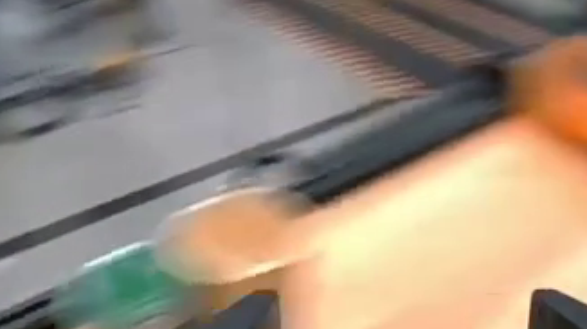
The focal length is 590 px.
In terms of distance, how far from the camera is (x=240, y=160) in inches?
80.57

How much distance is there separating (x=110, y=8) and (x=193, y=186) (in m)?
1.504

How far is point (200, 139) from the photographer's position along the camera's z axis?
2164mm

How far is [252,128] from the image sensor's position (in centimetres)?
224.3

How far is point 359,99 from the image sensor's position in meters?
2.468

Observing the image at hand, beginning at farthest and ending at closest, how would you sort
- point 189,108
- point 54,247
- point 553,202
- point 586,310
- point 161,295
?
point 189,108
point 54,247
point 553,202
point 161,295
point 586,310

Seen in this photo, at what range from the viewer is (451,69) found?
2.776 m

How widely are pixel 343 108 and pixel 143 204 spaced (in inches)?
37.01

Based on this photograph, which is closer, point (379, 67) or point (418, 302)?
point (418, 302)

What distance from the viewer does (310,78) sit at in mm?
2632

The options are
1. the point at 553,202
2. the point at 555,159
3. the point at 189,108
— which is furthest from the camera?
the point at 189,108

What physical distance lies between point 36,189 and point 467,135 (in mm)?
1626

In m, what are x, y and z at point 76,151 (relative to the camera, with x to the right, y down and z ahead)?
(-0.728, -0.038, 2.060)

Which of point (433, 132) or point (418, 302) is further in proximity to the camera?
point (433, 132)

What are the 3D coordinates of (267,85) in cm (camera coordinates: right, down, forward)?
(-10.4, -33.1, 254.4)

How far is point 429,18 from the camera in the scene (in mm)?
3326

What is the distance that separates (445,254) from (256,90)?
213.3 cm

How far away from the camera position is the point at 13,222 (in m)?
1.737

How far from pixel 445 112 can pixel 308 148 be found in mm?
1566

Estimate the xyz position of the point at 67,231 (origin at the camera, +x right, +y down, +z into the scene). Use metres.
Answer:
(-0.639, 0.193, 1.713)

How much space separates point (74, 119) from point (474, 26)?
2.182m

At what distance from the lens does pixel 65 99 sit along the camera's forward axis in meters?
2.359

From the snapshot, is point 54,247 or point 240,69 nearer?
point 54,247
